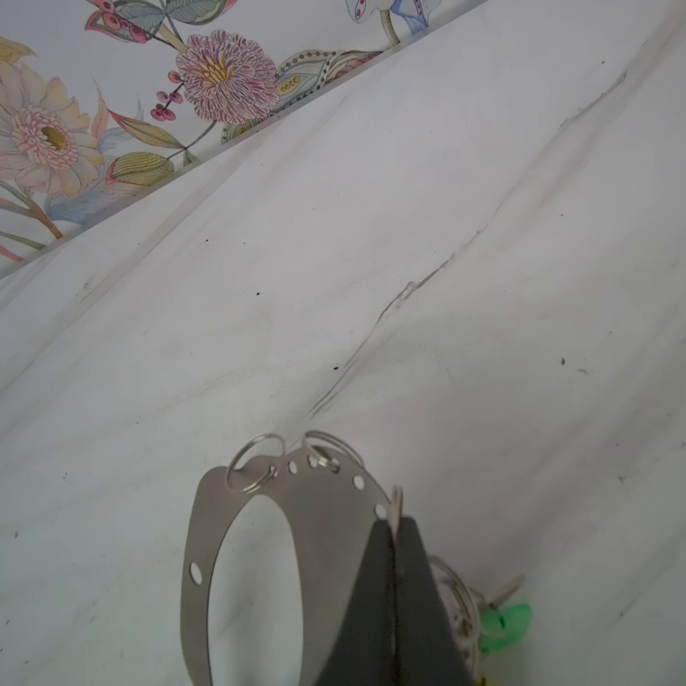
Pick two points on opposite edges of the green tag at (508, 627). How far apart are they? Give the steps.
Physical size ≈ 2.0 cm
Edges: (481, 632), (530, 624)
Apparent size = sqrt((530 - 481)^2 + (632 - 624)^2) = 50 px
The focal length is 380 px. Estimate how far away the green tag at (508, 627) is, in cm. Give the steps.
Depth = focal length * physical size / apparent size = 380 * 2.0 / 50 = 15.2 cm
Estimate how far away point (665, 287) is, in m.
0.181
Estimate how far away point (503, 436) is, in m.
0.183
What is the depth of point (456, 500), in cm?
18.0
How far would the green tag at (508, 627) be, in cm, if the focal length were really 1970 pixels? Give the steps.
Depth = focal length * physical size / apparent size = 1970 * 2.0 / 50 = 78.8 cm
